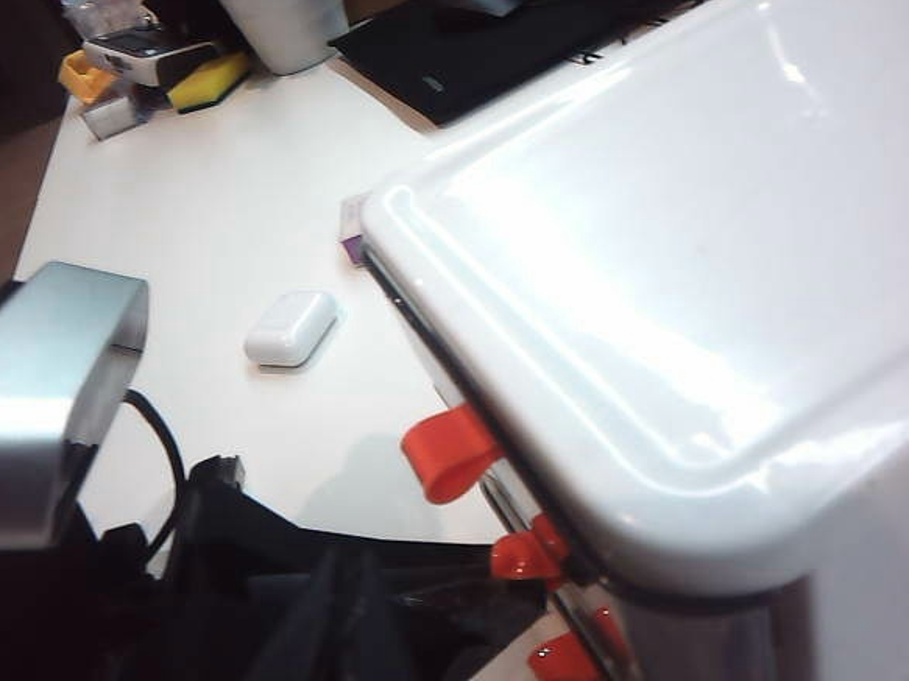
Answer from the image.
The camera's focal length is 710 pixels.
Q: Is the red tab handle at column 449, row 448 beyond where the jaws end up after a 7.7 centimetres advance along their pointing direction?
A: no
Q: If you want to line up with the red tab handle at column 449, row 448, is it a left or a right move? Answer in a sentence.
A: To bring the tool in line with the red tab handle at column 449, row 448, nudge it right.
